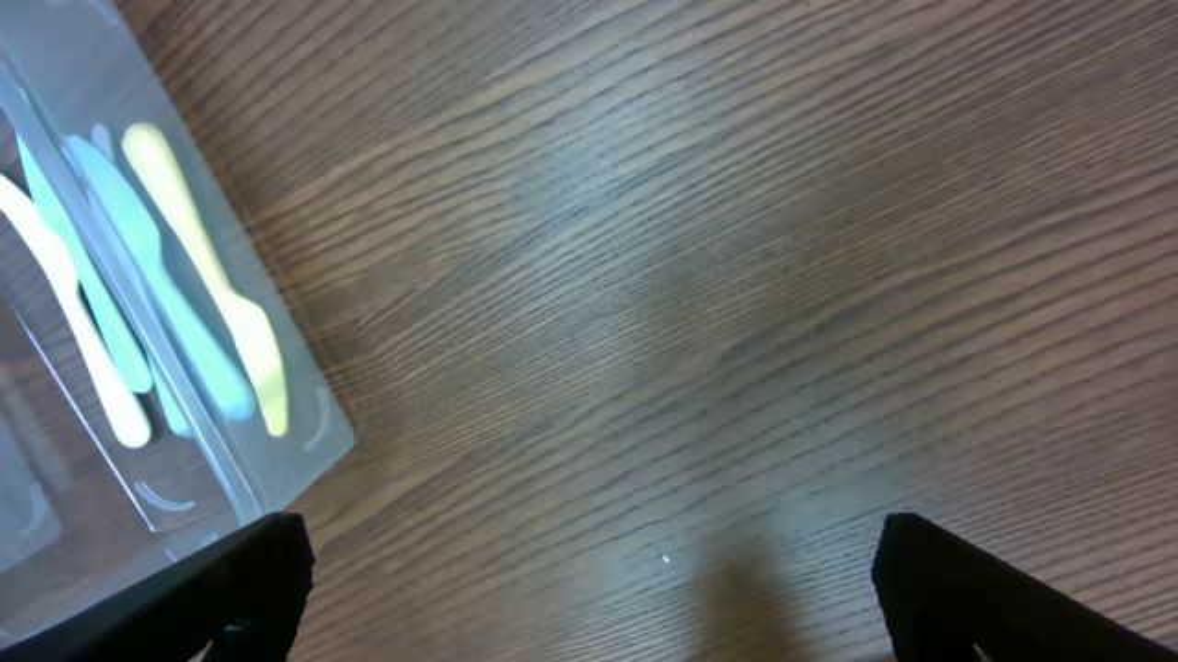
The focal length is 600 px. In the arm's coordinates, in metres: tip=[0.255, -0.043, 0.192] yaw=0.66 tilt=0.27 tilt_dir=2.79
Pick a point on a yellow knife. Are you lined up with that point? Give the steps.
Yellow knife: pixel (144, 144)
Going straight down, the gripper lands at: (645, 318)
Offset right in the picture ≈ -0.256 m
Offset up in the picture ≈ 0.082 m
Picture right, in the arm's axes = (cos(yaw), sin(yaw)) = (cos(0.66), sin(0.66)) = (0.790, 0.613)
Picture up, in the arm's axes = (-sin(yaw), cos(yaw)) = (-0.613, 0.790)
Move = offset right × picture right + offset up × picture up = -0.256 × (0.790, 0.613) + 0.082 × (-0.613, 0.790) = (-0.253, -0.092) m
Target = tip + move = (0.255, -0.043) + (-0.253, -0.092) = (0.002, -0.135) m
Length of the move = √((-0.253)² + (-0.092)²) = 0.269 m
Lined up (within 0.02 m)? 0.269 ≥ 0.02, so no
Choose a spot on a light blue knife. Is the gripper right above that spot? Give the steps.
Light blue knife: pixel (230, 392)
Going straight down, the gripper lands at: (645, 318)
Offset right in the picture ≈ -0.225 m
Offset up in the picture ≈ -0.048 m
Picture right, in the arm's axes = (cos(yaw), sin(yaw)) = (cos(0.66), sin(0.66)) = (0.790, 0.613)
Picture up, in the arm's axes = (-sin(yaw), cos(yaw)) = (-0.613, 0.790)
Move = offset right × picture right + offset up × picture up = -0.225 × (0.790, 0.613) + (-0.048) × (-0.613, 0.790) = (-0.148, -0.176) m
Target = tip + move = (0.255, -0.043) + (-0.148, -0.176) = (0.107, -0.219) m
Length of the move = √((-0.148)² + (-0.176)²) = 0.230 m
Lined up (within 0.02 m)? 0.230 ≥ 0.02, so no
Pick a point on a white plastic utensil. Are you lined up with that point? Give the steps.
White plastic utensil: pixel (120, 405)
Going straight down, the gripper lands at: (645, 318)
Offset right in the picture ≈ -0.299 m
Offset up in the picture ≈ -0.061 m
Picture right, in the arm's axes = (cos(yaw), sin(yaw)) = (cos(0.66), sin(0.66)) = (0.790, 0.613)
Picture up, in the arm's axes = (-sin(yaw), cos(yaw)) = (-0.613, 0.790)
Move = offset right × picture right + offset up × picture up = -0.299 × (0.790, 0.613) + (-0.061) × (-0.613, 0.790) = (-0.199, -0.231) m
Target = tip + move = (0.255, -0.043) + (-0.199, -0.231) = (0.056, -0.274) m
Length of the move = √((-0.199)² + (-0.231)²) = 0.305 m
Lined up (within 0.02 m)? 0.305 ≥ 0.02, so no
